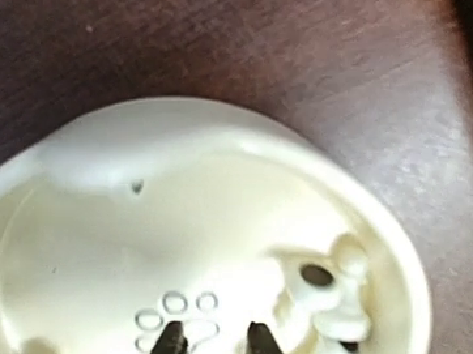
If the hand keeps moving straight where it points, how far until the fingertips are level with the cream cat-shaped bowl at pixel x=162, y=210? Roughly 0.027 meters ahead of the tips.
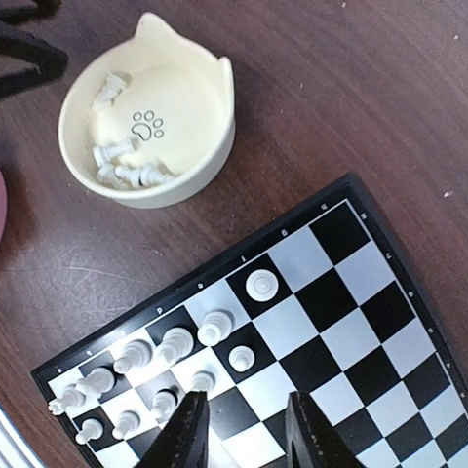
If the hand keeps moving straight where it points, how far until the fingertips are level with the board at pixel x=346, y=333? Roughly 0.095 meters ahead of the tips.
